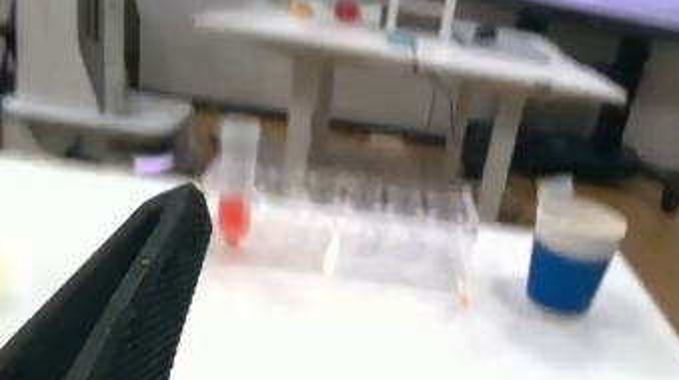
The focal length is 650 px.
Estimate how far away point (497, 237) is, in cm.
72.8
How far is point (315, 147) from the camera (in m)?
2.92
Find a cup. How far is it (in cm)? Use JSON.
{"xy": [579, 233], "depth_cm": 53.6}
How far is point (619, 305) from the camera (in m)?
0.62
